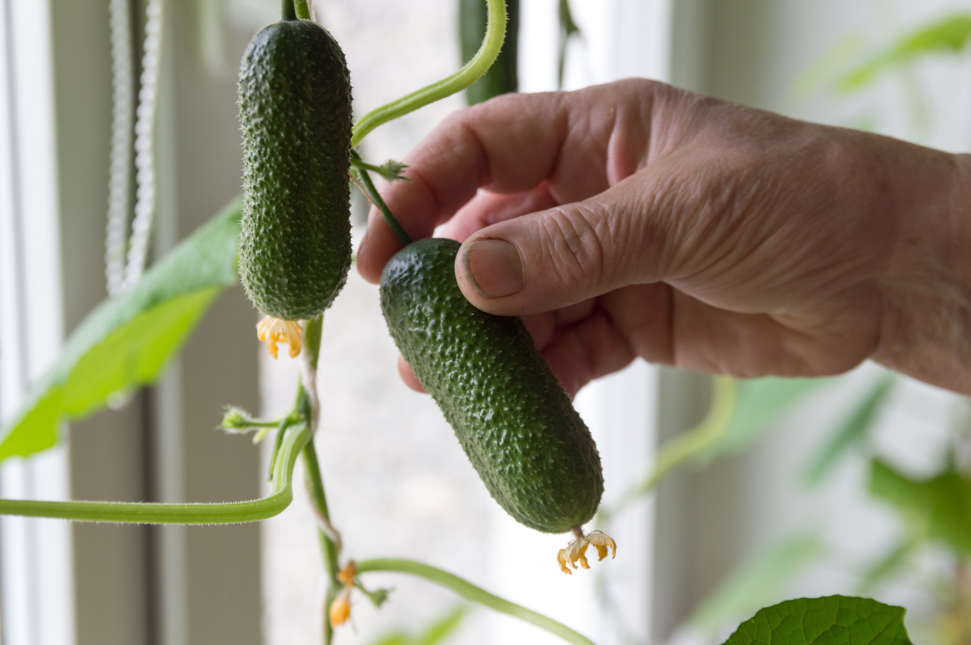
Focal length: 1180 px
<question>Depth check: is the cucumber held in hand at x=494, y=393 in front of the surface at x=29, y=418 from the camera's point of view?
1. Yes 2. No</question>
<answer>1</answer>
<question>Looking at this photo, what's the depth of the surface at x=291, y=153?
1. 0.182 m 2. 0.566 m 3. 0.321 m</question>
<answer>3</answer>
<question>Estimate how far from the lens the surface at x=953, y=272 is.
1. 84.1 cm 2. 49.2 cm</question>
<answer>2</answer>
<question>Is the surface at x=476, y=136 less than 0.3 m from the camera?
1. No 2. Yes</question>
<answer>1</answer>
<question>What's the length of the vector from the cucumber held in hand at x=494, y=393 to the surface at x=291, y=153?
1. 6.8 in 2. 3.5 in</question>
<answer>2</answer>
